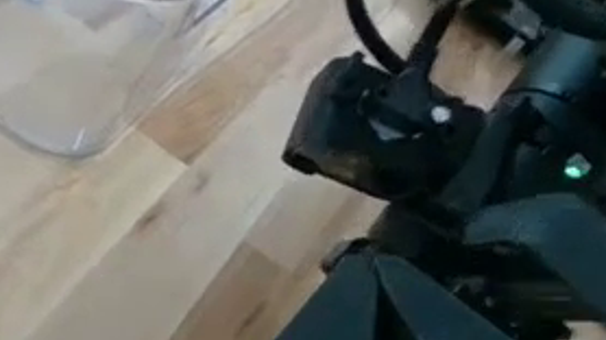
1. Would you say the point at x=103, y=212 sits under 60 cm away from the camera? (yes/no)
yes
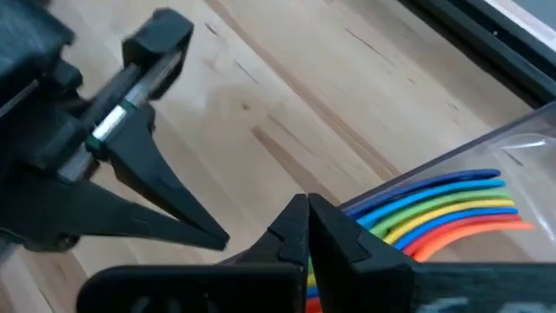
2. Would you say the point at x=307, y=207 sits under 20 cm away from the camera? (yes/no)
yes
